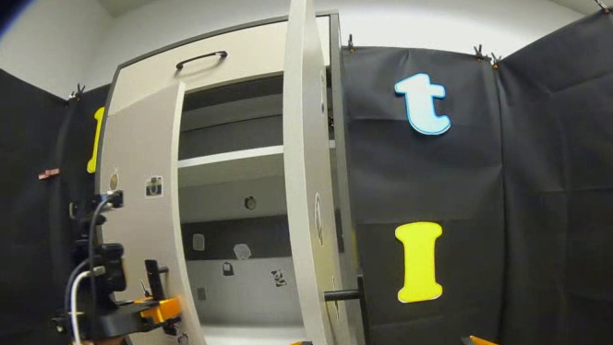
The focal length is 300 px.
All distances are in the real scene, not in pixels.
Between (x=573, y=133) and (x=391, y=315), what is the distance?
26.9cm

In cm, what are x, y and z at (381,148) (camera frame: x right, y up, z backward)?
(7.2, 2.7, -28.1)

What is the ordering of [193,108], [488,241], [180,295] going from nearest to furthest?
[180,295]
[193,108]
[488,241]

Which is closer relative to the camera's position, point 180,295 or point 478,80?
point 180,295

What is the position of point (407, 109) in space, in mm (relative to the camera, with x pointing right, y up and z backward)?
(102, 77, -291)

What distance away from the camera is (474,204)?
0.868ft

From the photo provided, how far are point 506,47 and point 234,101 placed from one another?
1.282 ft

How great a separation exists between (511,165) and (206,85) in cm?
29.5

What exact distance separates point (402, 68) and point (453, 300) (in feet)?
0.974

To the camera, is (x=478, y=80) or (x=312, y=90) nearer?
(x=312, y=90)

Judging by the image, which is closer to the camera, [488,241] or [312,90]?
[312,90]

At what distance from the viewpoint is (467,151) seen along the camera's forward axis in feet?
0.914

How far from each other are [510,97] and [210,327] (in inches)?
16.03

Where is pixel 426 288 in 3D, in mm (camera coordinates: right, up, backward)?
(115, -129, -251)

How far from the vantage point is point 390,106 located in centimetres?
29.3

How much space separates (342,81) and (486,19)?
391 millimetres

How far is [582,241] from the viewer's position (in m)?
0.158

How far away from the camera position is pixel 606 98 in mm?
145

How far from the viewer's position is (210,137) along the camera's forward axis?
0.234 m

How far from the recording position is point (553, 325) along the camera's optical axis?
16.3 cm

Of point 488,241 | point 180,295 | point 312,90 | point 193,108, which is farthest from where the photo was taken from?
point 488,241

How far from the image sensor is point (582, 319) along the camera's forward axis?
13.4 centimetres

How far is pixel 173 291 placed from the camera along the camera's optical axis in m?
0.128
